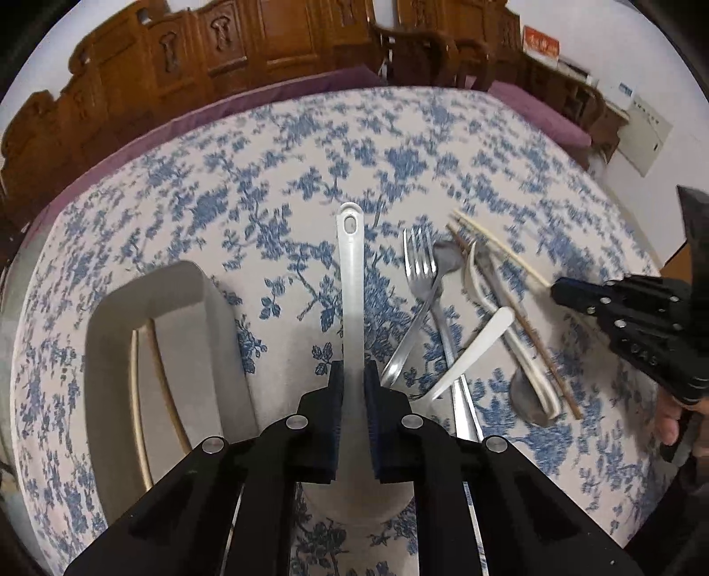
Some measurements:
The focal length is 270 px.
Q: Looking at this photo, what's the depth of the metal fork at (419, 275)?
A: approximately 21.2 centimeters
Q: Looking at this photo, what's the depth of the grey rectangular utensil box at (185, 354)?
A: approximately 18.1 centimeters
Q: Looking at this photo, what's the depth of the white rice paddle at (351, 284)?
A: approximately 12.4 centimeters
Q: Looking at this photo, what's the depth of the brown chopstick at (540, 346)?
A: approximately 18.0 centimeters
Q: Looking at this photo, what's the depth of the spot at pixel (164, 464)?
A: approximately 14.0 centimeters
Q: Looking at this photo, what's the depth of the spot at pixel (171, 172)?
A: approximately 31.0 centimeters
